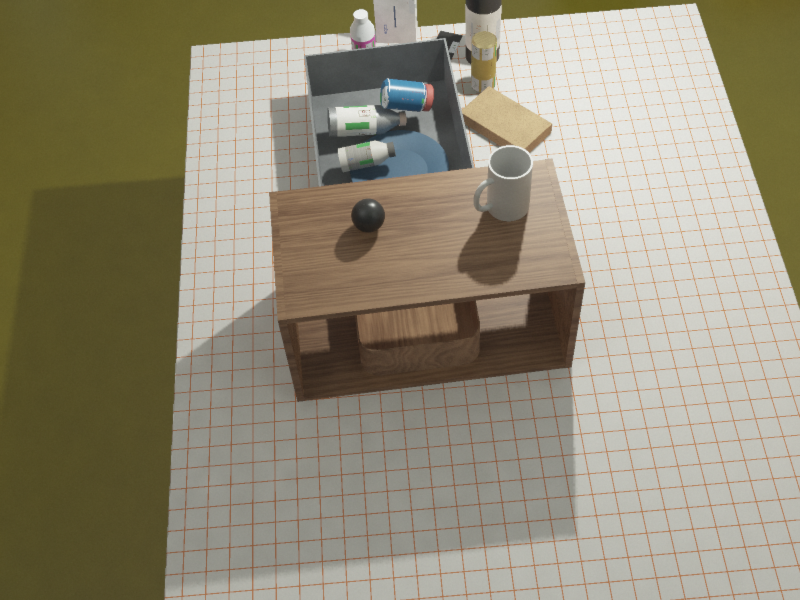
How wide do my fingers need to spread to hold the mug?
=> 0.08 metres
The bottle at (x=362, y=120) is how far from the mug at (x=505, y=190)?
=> 0.57 metres
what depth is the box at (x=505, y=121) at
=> 2.31 metres
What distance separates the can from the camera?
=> 2.32 metres
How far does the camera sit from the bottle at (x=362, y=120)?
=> 2.27 metres
